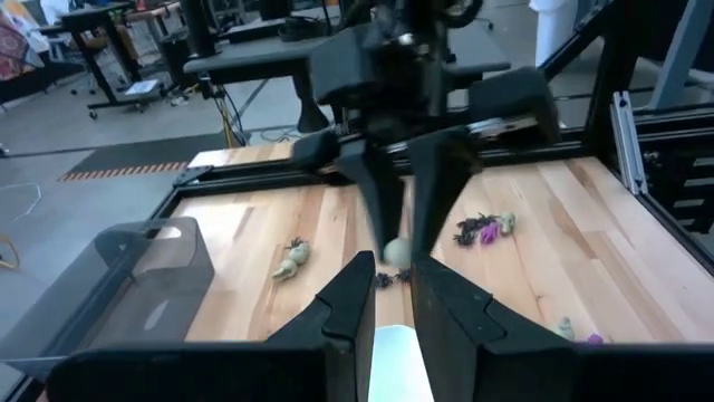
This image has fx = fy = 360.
distance from the surface at x=183, y=106 to the surface at x=200, y=258 is roughly 3904mm
The camera's distance to the surface at x=183, y=106 comes out to 3812mm.
The surface at x=343, y=87 is at a depth of 206mm.
Between the surface at x=445, y=118 and the surface at x=42, y=146, the one lying at greater depth is the surface at x=42, y=146.
The photo places the surface at x=70, y=226 at a depth of 2310mm.
Seen from the camera, the surface at x=200, y=258 lies at a depth of 460mm.
The surface at x=39, y=307 lies at roughly 386mm from the camera.
